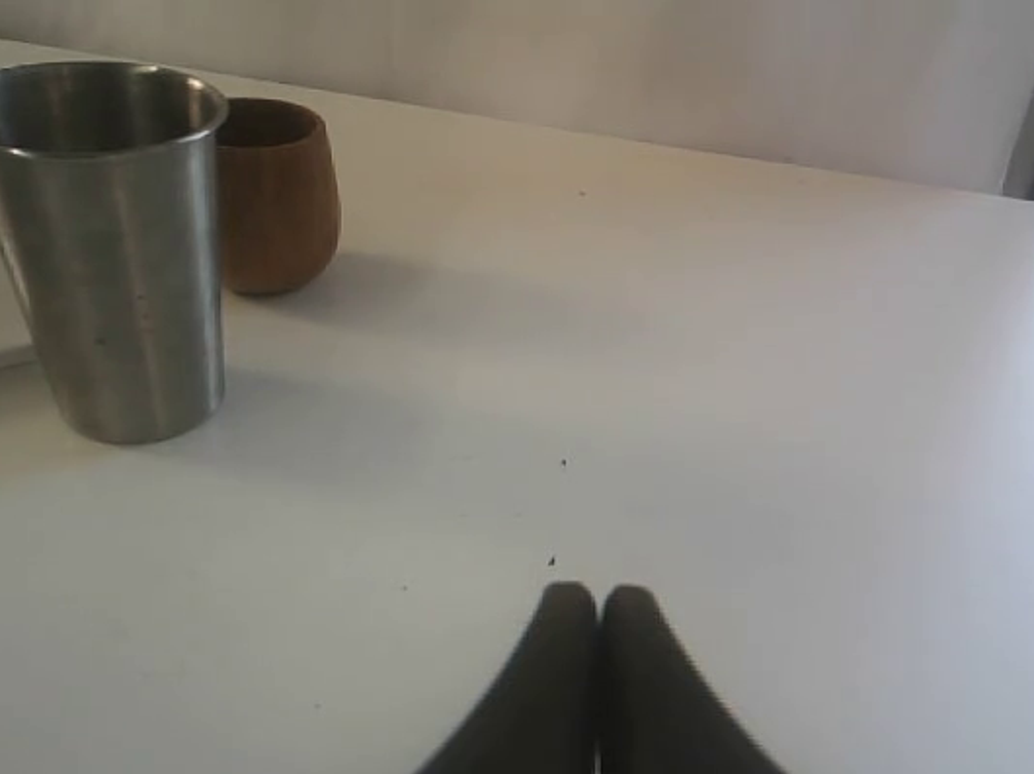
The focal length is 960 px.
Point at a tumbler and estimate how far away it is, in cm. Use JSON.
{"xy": [114, 256], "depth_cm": 30.9}
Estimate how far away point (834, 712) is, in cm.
29.8
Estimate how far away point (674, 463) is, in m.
0.391
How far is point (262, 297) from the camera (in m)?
0.458
